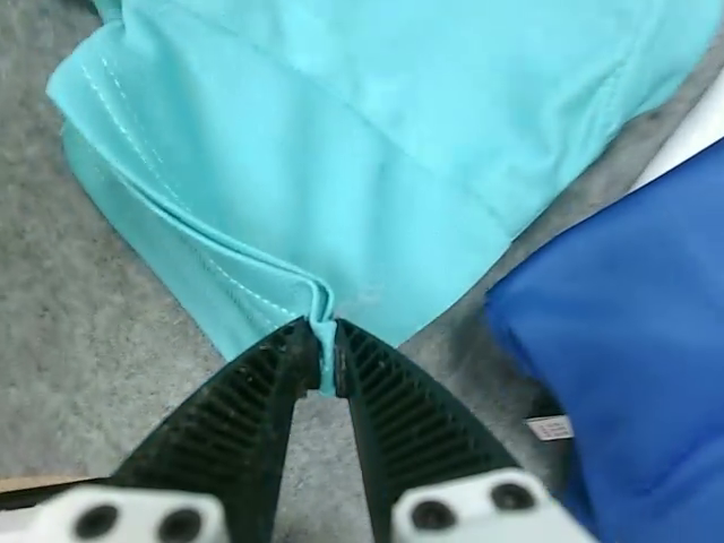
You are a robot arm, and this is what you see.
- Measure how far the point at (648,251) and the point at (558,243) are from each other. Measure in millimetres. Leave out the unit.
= 27
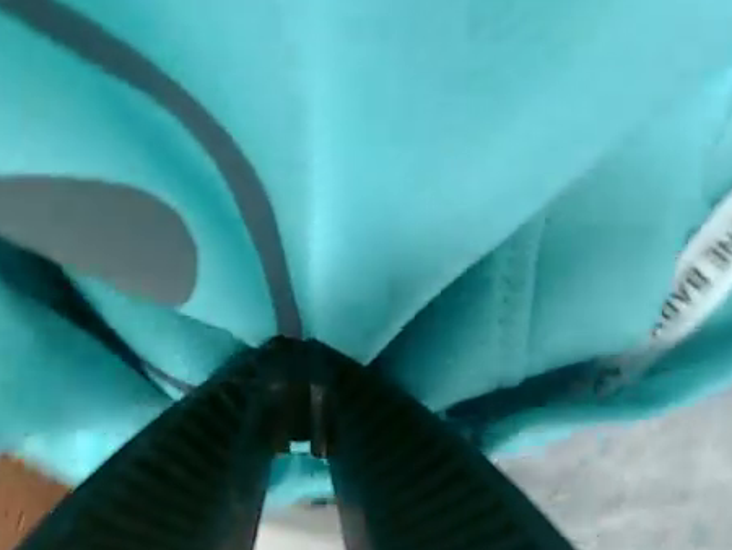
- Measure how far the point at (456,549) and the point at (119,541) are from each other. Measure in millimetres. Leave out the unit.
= 40
